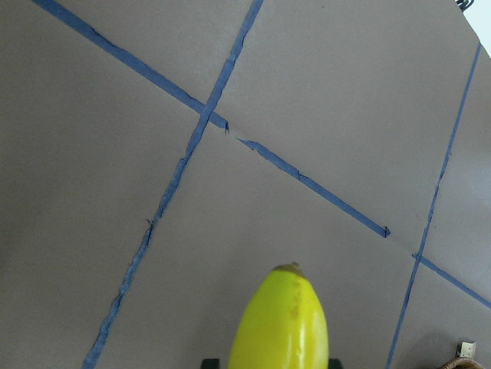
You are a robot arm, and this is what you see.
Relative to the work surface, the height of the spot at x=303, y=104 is 0.0 centimeters.
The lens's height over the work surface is 29.3 centimeters.
